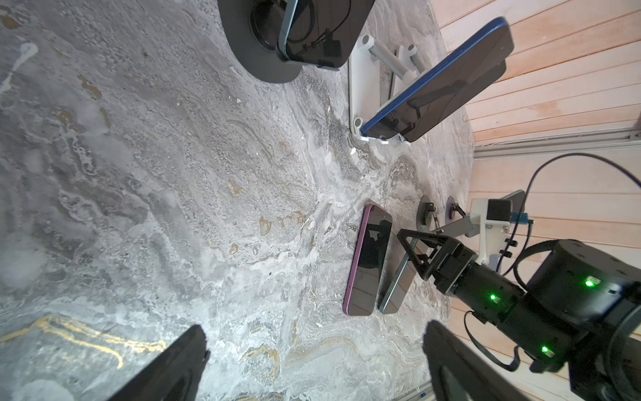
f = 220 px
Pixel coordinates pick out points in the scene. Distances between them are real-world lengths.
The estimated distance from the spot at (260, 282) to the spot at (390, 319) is 291 mm.
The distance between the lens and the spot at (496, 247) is 320 mm.
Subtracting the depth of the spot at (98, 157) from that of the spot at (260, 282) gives 79 mm.
